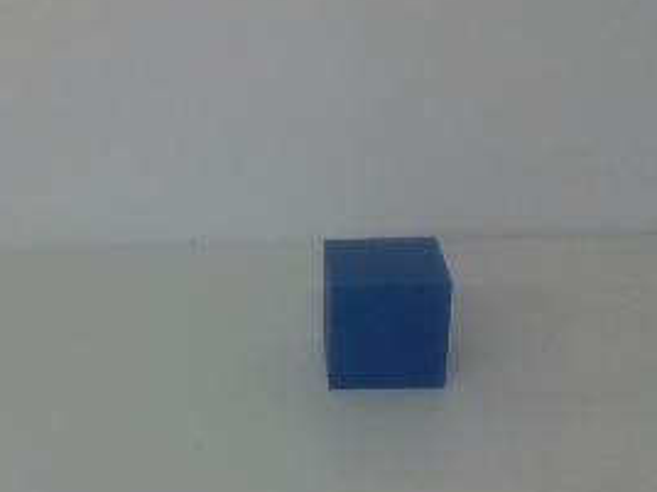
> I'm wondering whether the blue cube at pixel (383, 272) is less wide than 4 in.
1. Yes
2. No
1. Yes
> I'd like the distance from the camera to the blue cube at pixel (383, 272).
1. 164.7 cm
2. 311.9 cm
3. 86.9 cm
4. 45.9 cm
4. 45.9 cm
